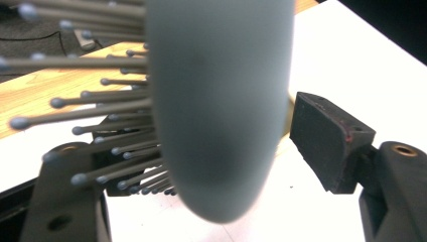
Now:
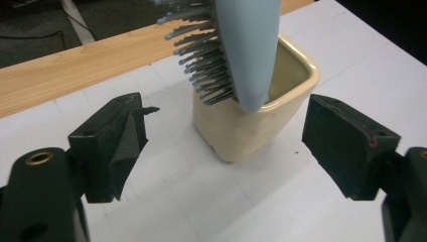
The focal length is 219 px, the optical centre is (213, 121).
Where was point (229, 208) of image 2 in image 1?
out of view
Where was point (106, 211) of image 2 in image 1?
out of view
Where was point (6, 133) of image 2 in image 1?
out of view
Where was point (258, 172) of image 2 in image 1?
[247, 212]
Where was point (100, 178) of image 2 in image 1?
on the gripper
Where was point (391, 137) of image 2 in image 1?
on the gripper
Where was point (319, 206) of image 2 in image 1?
out of view
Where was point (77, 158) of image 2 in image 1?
on the gripper
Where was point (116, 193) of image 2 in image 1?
on the gripper
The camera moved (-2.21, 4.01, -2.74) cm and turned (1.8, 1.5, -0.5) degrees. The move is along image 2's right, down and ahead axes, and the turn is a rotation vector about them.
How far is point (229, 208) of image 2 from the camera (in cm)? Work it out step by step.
Match in image 1: out of view, so can't triangulate
Estimated depth ~ 21.6 cm
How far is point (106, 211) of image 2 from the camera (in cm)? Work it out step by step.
Match in image 1: out of view, so can't triangulate
Estimated depth ~ 20.1 cm
